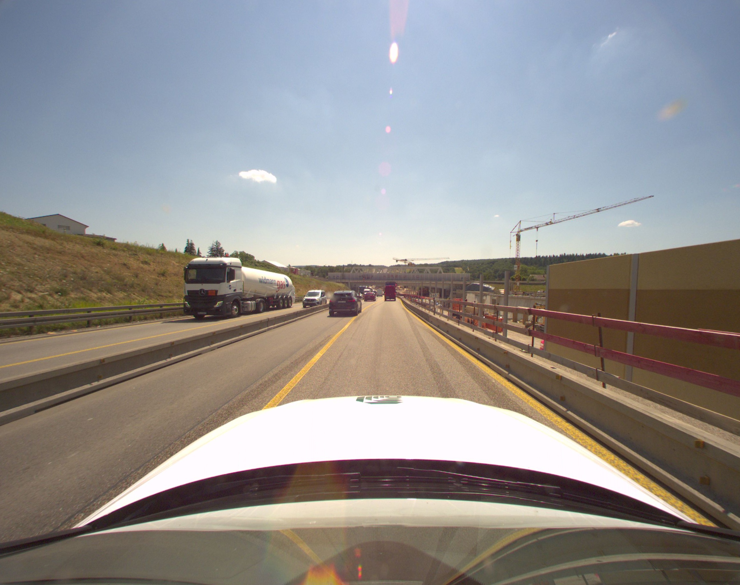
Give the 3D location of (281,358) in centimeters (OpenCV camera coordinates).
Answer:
(-217, 152, 637)

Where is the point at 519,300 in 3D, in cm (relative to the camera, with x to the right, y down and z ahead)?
(3176, 203, 6084)

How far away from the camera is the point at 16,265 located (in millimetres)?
15557

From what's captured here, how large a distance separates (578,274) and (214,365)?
14.4 m

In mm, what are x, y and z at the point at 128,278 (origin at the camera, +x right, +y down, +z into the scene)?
(-19338, -989, 21737)

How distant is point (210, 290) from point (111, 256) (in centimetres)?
1521

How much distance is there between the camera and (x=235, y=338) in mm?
8554

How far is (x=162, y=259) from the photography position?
29663 mm

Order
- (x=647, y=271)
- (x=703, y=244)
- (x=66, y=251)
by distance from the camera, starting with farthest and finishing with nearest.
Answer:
1. (x=66, y=251)
2. (x=647, y=271)
3. (x=703, y=244)

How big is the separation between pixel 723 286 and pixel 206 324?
1851 centimetres

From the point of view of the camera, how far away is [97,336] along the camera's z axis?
10.3 meters

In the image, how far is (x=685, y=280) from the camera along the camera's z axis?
8112 mm

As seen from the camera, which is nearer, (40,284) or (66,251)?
(40,284)

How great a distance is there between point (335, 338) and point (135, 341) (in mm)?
6454

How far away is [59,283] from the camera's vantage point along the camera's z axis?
16.3m

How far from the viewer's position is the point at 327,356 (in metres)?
6.57

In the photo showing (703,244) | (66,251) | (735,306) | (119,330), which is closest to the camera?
(735,306)

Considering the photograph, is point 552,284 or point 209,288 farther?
point 209,288

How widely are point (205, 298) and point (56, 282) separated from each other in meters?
9.01

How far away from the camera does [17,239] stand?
17.6 metres

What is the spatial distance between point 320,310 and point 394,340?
13736mm

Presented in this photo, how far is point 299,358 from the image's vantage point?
6.40m

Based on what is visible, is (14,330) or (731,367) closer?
(731,367)
